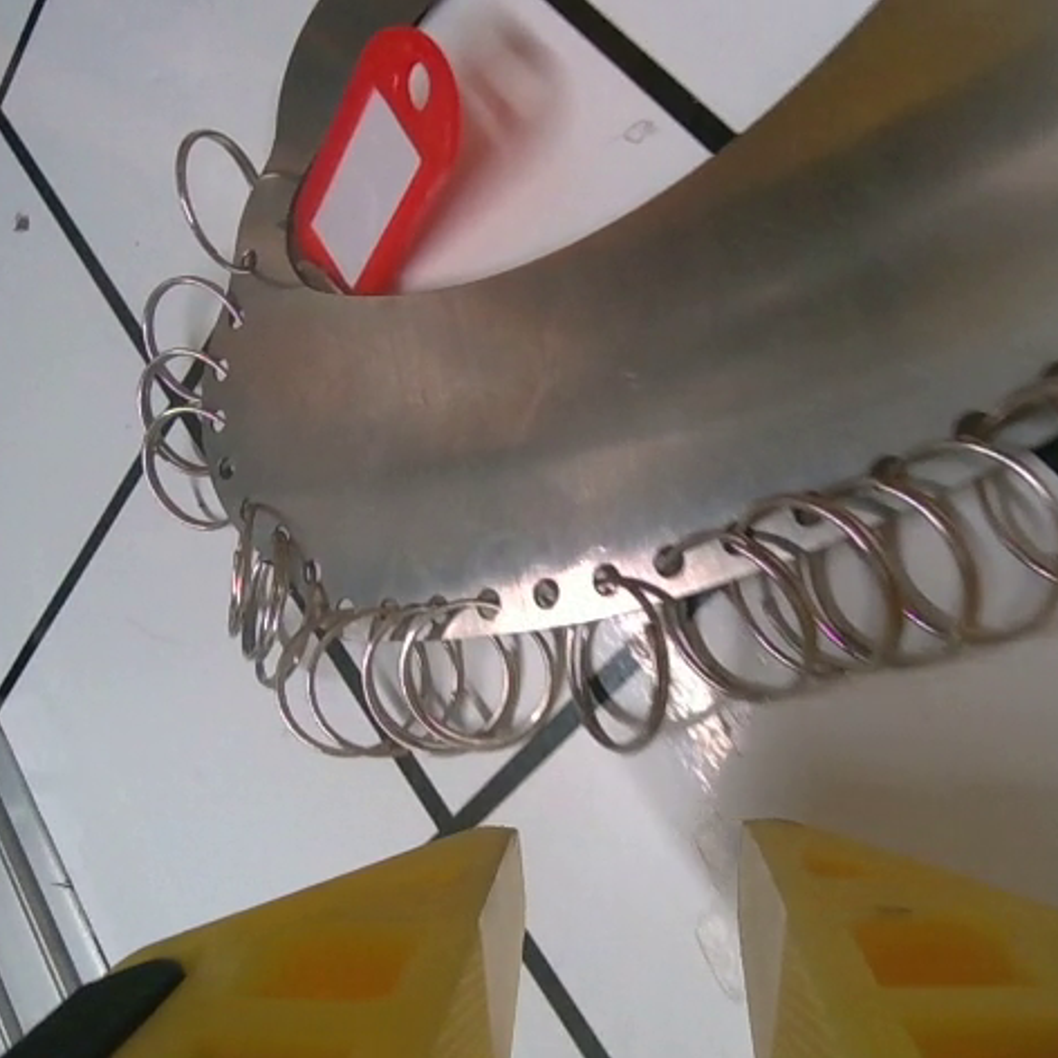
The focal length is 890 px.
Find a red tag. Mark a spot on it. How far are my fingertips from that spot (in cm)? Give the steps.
Where the fingertips would meet: at (630, 869), depth ≈ 9.3 cm
Red tag: at (379, 169), depth ≈ 14.3 cm
Ahead = object depth - fingertip depth = 14.3 - 9.3 = 5.0 cm
Right of the fingertips ≈ -4.0 cm
Down from the fingertips ≈ -9.5 cm
Straight-line distance = √(ahead² + right² + down²) = √(5.0² + (-4.0)² + (-9.5)²) = 11.5 cm
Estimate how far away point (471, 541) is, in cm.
13.5
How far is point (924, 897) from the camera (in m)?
0.072
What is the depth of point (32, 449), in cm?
19.6
